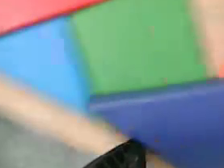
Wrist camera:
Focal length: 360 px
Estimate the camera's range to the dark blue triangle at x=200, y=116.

10.9 centimetres.

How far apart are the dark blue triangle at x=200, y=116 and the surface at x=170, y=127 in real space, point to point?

1.0 centimetres.

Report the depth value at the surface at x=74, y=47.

11.3 centimetres.

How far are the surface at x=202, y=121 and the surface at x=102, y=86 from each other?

3.3 centimetres.

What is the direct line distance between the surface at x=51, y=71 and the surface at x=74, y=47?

1.1 centimetres.

